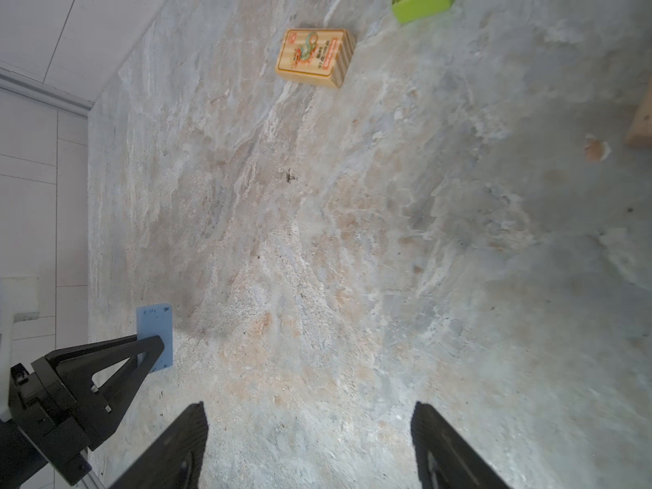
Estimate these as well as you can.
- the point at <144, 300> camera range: 38.2 cm.
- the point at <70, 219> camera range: 59.4 cm.
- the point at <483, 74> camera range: 15.3 cm.
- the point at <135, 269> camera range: 40.6 cm.
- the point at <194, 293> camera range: 30.5 cm.
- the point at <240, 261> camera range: 25.9 cm.
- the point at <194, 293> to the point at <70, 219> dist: 53.0 cm.
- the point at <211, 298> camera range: 28.4 cm.
